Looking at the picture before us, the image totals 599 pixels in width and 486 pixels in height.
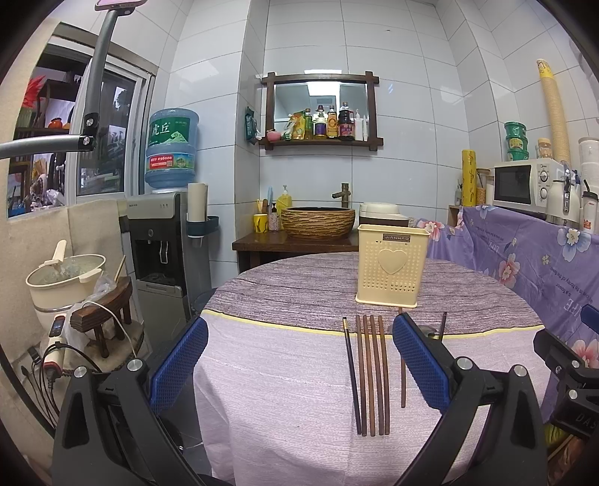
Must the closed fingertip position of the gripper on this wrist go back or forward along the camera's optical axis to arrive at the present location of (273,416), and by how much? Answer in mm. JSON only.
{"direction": "forward", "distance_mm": 67}

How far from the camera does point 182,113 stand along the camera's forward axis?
0.815m

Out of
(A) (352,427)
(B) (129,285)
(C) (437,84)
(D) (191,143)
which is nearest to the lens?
(A) (352,427)

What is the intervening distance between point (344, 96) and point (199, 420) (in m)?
1.668

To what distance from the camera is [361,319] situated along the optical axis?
400 mm

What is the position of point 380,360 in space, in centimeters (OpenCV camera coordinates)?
(11.3, 15.4, 28.1)

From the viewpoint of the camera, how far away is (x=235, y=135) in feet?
3.322

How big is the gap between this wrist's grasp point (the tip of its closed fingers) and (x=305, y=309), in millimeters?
320

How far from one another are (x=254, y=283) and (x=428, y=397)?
0.527m

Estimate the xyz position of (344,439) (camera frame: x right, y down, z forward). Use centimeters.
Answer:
(4.3, 18.5, 16.4)

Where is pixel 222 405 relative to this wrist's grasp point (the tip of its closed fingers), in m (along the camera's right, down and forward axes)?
(-0.087, 0.140, 0.074)

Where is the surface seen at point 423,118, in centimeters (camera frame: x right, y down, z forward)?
(83.5, -89.9, 120.4)

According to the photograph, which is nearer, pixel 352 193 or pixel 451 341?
pixel 451 341

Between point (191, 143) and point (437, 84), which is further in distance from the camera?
point (437, 84)

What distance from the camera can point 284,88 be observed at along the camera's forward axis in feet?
4.223

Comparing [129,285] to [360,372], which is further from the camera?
[129,285]

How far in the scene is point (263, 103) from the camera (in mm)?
1318

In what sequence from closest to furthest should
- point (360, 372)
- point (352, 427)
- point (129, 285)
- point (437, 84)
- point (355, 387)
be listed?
point (352, 427), point (355, 387), point (360, 372), point (129, 285), point (437, 84)

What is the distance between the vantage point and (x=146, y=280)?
3.077 feet

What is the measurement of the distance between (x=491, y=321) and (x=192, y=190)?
1.074 meters

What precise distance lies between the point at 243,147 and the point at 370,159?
78.3 cm

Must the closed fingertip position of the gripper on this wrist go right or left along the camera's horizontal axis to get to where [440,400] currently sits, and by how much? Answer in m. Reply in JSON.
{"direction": "right", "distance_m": 0.048}

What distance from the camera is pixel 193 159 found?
970mm

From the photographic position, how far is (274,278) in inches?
23.48

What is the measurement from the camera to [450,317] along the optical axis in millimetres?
370

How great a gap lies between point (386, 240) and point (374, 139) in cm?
111.2

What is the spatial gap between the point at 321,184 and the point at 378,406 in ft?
4.426
